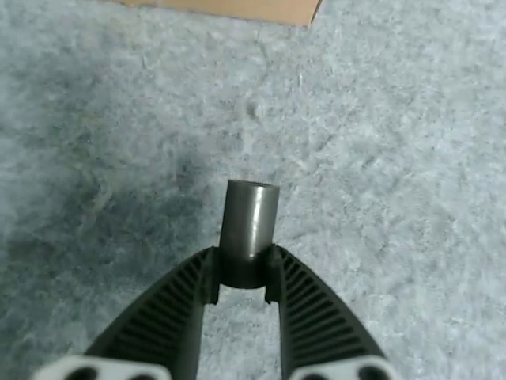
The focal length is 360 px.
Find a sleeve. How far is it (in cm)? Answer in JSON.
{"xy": [251, 222], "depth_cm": 11.5}
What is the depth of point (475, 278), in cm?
19.2
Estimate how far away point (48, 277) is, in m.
0.160
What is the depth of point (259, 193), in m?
0.116
